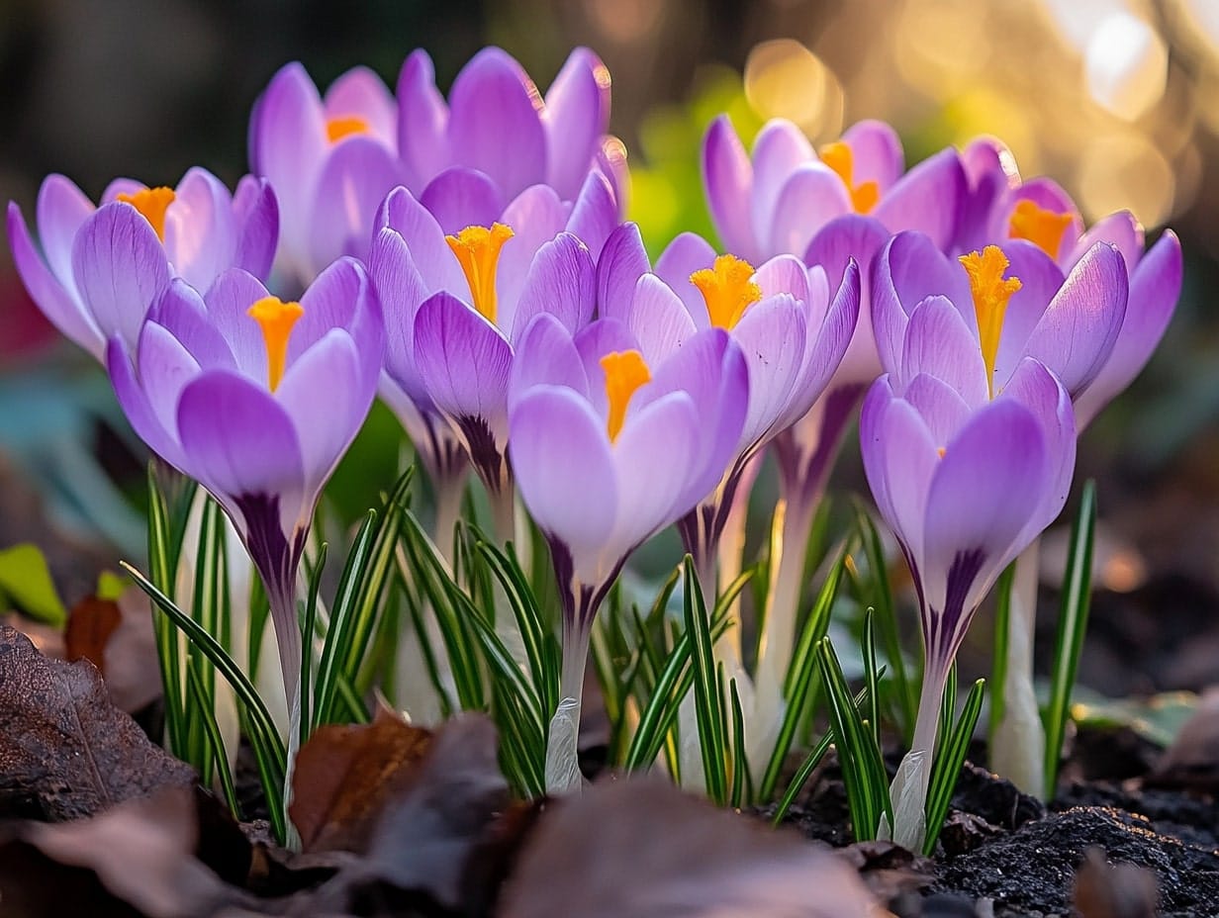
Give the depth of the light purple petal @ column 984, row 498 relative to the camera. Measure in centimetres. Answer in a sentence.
Seen from the camera, the light purple petal @ column 984, row 498 lies at a depth of 35.4 cm.
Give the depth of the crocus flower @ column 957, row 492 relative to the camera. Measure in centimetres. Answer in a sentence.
Seen from the camera, the crocus flower @ column 957, row 492 lies at a depth of 35.4 cm.
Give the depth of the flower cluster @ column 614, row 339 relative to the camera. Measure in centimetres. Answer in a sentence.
Seen from the camera, the flower cluster @ column 614, row 339 lies at a depth of 36.4 cm.
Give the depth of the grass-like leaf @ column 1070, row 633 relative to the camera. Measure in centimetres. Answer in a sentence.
Seen from the camera, the grass-like leaf @ column 1070, row 633 lies at a depth of 45.7 cm.
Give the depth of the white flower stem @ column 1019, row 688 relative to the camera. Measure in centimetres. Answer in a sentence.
Seen from the camera, the white flower stem @ column 1019, row 688 lies at a depth of 44.5 cm.
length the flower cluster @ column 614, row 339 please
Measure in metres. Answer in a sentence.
The span of the flower cluster @ column 614, row 339 along its longest direction is 0.217 m.
